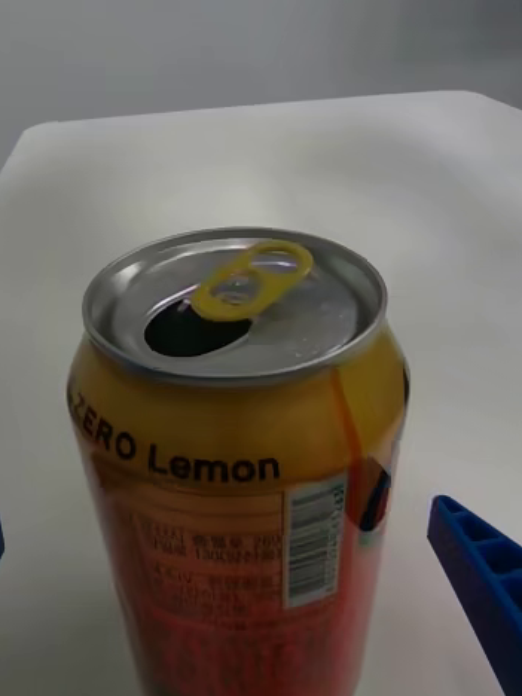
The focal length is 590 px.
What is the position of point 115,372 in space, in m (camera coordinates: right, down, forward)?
(-0.024, 0.004, 0.094)

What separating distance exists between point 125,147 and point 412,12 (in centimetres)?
128.9

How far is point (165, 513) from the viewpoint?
9.5cm

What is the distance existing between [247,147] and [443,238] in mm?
288

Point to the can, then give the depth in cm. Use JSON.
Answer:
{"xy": [240, 494], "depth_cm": 9.0}

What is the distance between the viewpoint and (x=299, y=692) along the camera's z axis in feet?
0.425

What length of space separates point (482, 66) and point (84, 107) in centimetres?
114.2

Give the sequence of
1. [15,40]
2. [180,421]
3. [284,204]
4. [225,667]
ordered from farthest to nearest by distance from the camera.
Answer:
[15,40]
[284,204]
[225,667]
[180,421]

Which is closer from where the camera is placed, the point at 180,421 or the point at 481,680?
the point at 180,421

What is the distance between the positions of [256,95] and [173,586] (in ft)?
5.590

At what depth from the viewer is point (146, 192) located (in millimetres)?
523

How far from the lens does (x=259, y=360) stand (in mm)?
93

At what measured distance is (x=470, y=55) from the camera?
1697mm

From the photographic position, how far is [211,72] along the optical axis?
1.569 m

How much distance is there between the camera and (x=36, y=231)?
1.480ft

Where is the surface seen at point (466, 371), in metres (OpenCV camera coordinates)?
(0.103, 0.012, 0.302)

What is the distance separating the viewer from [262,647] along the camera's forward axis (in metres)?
0.116

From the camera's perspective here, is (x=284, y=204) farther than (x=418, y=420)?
Yes
